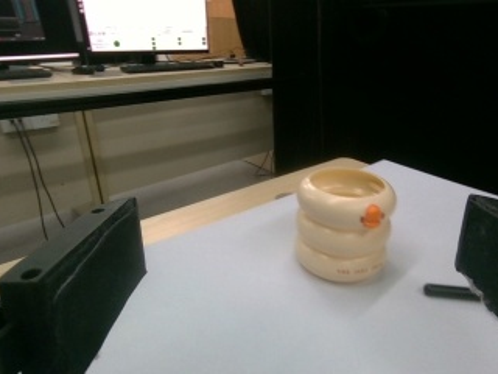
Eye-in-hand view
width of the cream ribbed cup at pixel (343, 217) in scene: 10 cm
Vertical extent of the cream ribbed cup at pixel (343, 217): 10 cm
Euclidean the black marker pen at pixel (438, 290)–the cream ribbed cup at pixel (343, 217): 13 cm
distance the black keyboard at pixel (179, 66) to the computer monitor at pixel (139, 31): 25 cm
